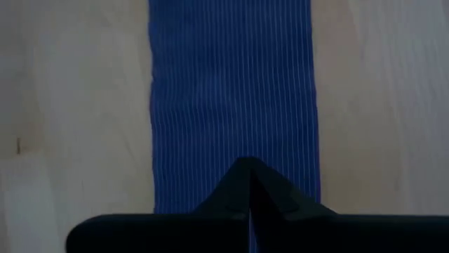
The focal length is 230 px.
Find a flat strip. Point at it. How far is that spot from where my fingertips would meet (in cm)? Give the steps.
Where the fingertips would meet: pixel (249, 166), depth ≈ 10.9 cm
Flat strip: pixel (231, 83), depth ≈ 13.9 cm
Ahead = object depth - fingertip depth = 13.9 - 10.9 = 3.0 cm
Right of the fingertips ≈ -0.8 cm
Down from the fingertips ≈ -4.5 cm
Distance = √(ahead² + right² + down²) = √(3.0² + (-0.8)² + (-4.5)²) = 5.5 cm
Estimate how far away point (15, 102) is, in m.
0.170
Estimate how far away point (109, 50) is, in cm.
15.5
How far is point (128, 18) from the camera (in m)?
0.153
